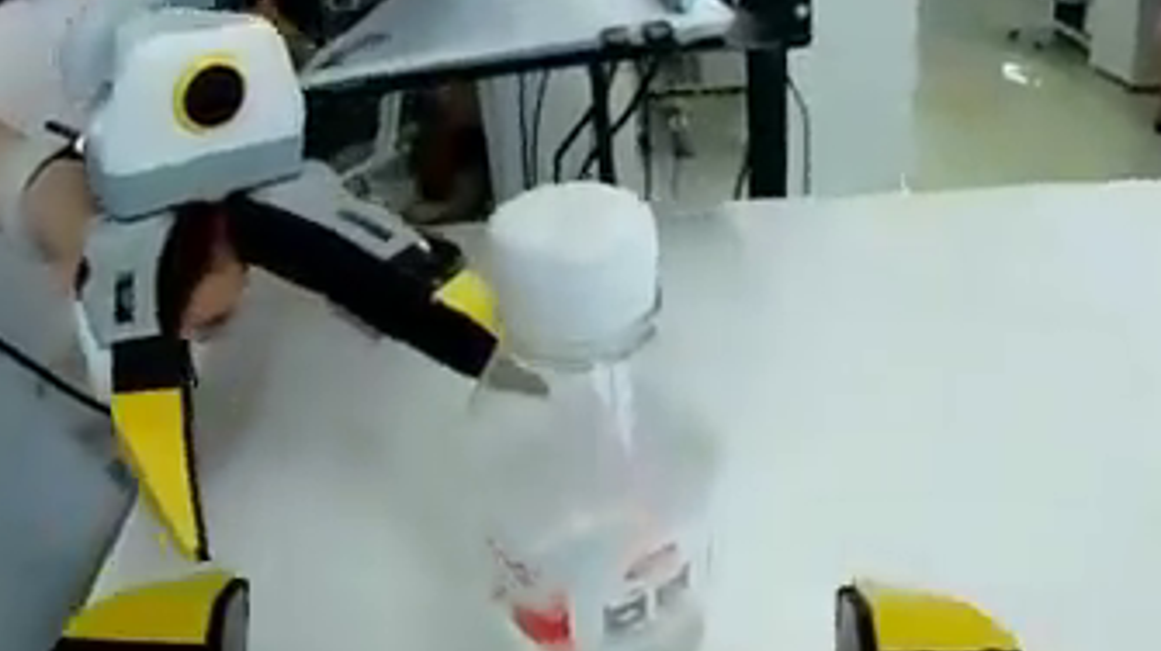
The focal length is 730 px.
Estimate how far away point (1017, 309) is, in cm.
36.5
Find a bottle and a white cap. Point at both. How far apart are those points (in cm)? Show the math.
Bottle: pixel (587, 462), depth ≈ 14.1 cm
White cap: pixel (573, 264), depth ≈ 12.4 cm
Gap in the image plane ≈ 3.9 cm
Depth gap = 14.1 - 12.4 = 1.7 cm
Total distance = √(gap in the image plane² + depth gap²) = √(3.9² + 1.7²) = 4.3 cm
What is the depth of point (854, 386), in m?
0.335
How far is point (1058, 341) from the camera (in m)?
0.335
